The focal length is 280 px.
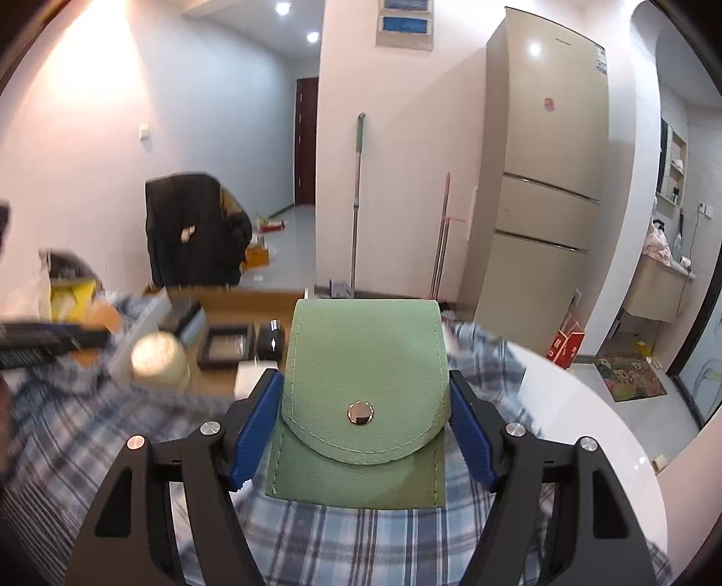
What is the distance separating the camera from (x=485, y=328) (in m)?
1.271

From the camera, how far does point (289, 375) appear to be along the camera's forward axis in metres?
0.113

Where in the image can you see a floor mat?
(629,371)

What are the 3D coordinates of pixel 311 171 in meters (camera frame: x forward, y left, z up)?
(3.955, 0.751, 2.012)

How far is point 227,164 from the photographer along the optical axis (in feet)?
7.758

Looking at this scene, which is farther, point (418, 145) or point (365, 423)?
point (418, 145)

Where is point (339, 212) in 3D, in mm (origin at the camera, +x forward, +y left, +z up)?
(1595, 120, 527)

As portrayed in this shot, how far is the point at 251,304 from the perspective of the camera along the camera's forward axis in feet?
1.261

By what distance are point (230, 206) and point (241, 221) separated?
4.26 inches

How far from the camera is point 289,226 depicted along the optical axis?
330.5cm

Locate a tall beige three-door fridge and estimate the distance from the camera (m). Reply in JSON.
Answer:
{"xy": [541, 180], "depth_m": 0.868}

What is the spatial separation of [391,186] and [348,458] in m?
1.555

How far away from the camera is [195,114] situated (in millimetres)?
1665

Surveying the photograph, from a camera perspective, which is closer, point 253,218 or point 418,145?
point 418,145

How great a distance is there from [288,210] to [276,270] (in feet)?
7.160

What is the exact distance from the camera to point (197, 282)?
134.9 cm

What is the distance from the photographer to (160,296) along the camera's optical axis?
34.5 cm

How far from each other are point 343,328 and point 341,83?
164.4cm

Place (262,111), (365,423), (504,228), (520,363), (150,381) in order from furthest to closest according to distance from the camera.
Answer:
1. (262,111)
2. (504,228)
3. (520,363)
4. (150,381)
5. (365,423)

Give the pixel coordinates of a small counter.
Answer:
(654,288)
